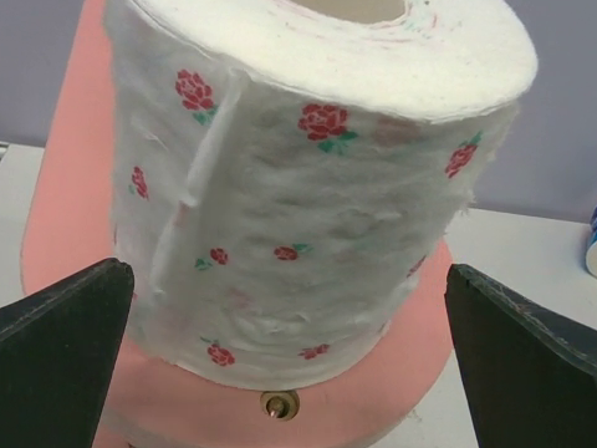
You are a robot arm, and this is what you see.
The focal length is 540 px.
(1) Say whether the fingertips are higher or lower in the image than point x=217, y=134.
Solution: Lower.
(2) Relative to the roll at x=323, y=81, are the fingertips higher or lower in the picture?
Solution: Lower.
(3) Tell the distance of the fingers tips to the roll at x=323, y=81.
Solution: About 65 mm.
